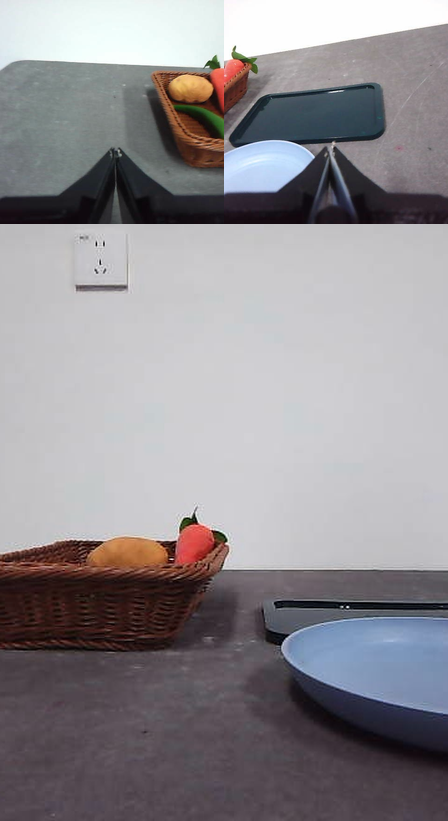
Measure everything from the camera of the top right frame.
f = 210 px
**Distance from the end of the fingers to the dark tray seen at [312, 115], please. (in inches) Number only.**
10.4

